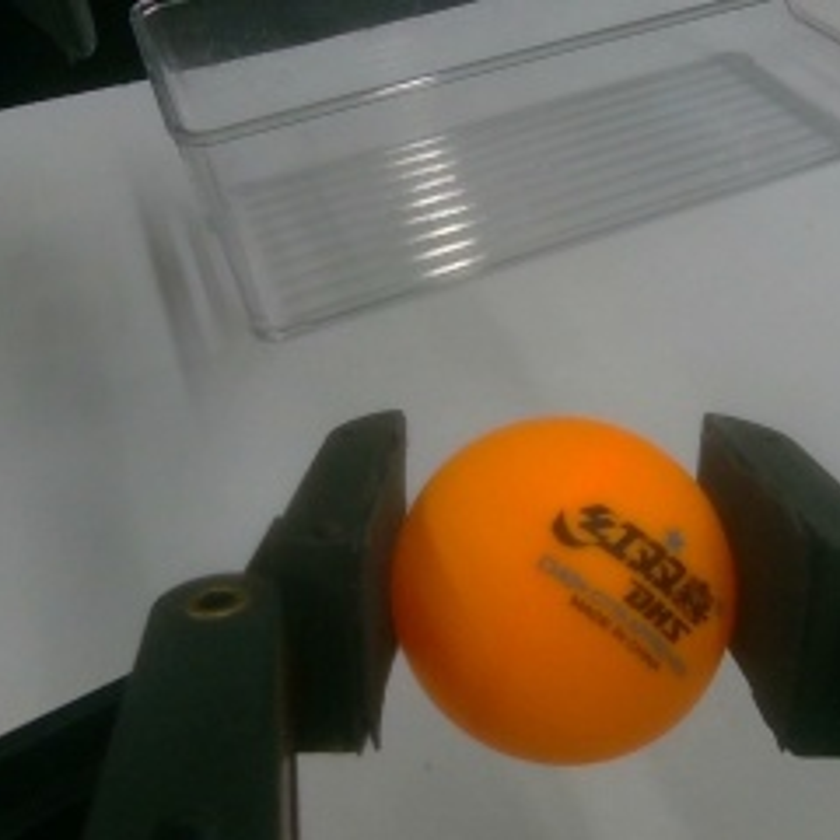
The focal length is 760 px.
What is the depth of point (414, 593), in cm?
7.2
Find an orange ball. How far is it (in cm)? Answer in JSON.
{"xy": [561, 572], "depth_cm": 6.6}
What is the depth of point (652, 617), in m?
0.066
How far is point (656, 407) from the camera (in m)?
0.223
